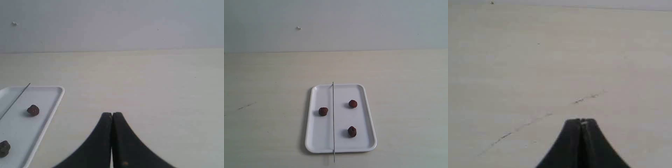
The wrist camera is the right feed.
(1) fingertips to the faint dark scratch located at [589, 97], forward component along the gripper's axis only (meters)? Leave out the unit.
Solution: 0.246
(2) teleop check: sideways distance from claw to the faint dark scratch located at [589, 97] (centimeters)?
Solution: right 1.6
